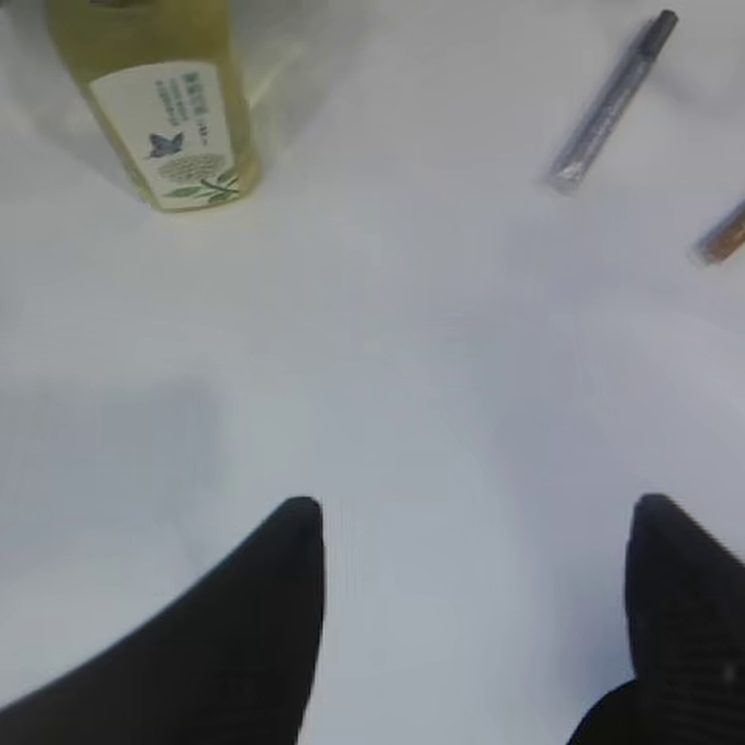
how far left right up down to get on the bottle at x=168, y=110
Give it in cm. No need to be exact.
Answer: 12 cm left / 5 cm up
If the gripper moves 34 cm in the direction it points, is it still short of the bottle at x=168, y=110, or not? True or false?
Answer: false
